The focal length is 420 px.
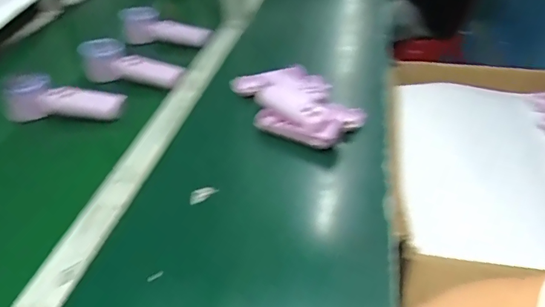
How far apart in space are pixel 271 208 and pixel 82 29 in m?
0.650

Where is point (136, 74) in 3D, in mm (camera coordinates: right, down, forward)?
(-220, -127, 685)

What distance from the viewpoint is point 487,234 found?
94.0 cm

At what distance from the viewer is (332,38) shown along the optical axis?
1803 mm

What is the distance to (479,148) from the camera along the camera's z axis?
826 millimetres

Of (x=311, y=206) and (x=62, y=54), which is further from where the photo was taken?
(x=62, y=54)

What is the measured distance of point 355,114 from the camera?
1.932 ft

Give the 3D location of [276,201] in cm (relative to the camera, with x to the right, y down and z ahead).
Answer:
(0.6, 8.4, 73.8)

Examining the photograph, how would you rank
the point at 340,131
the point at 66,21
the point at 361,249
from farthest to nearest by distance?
1. the point at 66,21
2. the point at 361,249
3. the point at 340,131

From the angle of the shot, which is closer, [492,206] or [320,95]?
[320,95]

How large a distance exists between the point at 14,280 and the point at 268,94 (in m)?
0.433

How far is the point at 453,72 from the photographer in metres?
0.747

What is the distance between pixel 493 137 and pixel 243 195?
482 mm

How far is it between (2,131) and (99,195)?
22.7 centimetres

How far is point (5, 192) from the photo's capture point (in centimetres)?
58.8

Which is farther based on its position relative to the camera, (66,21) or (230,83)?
(66,21)

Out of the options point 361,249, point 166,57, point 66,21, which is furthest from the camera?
point 66,21

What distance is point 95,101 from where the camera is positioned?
2.037 feet

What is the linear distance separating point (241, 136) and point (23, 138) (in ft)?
1.028

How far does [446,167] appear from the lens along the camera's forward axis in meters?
0.883

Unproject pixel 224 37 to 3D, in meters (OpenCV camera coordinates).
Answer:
(-0.089, -0.216, 0.786)

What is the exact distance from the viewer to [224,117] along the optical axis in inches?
27.26

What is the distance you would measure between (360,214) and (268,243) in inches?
7.15
